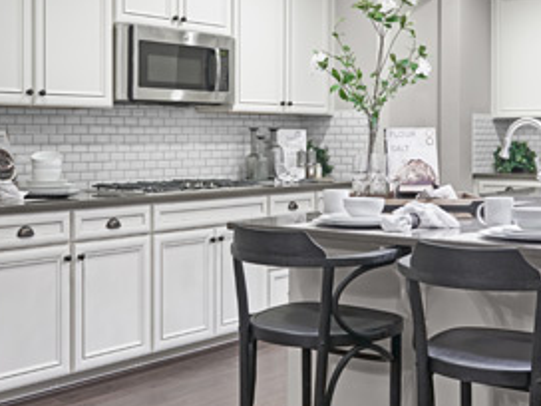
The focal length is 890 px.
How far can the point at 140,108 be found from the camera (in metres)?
5.58

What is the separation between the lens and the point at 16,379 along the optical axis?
4265 millimetres

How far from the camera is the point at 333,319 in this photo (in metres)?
2.96

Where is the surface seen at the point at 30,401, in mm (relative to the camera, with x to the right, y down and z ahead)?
(-1130, 931, 4374)

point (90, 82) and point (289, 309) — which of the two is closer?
point (289, 309)

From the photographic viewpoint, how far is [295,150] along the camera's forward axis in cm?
623

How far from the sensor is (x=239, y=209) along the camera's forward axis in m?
5.38

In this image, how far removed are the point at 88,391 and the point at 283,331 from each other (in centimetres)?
197

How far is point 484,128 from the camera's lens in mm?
7707

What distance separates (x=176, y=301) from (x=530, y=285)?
2.99 m

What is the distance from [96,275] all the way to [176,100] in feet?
4.11

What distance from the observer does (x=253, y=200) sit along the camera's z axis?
548 cm

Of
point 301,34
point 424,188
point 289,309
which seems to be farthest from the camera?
point 301,34

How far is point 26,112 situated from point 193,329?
152 centimetres

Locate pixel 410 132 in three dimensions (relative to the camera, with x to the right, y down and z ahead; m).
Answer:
(0.76, -0.38, 4.78)

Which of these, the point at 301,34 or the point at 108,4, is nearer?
the point at 108,4

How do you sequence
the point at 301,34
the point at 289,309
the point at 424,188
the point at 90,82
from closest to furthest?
the point at 289,309, the point at 424,188, the point at 90,82, the point at 301,34

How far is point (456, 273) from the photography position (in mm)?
2358

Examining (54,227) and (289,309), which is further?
(54,227)

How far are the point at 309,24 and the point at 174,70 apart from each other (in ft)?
4.58

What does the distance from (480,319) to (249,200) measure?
8.54 feet

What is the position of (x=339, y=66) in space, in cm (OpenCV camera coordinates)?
(51, -100, 650)

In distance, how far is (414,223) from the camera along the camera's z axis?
3.13m
